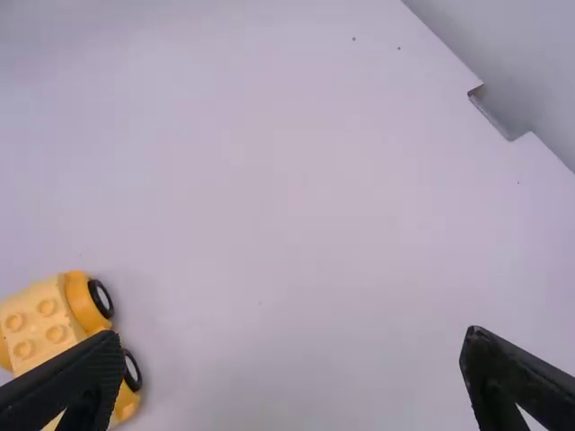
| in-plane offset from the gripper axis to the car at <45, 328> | left 135 millimetres; down 65 millimetres |
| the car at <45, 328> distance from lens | 192 millimetres |
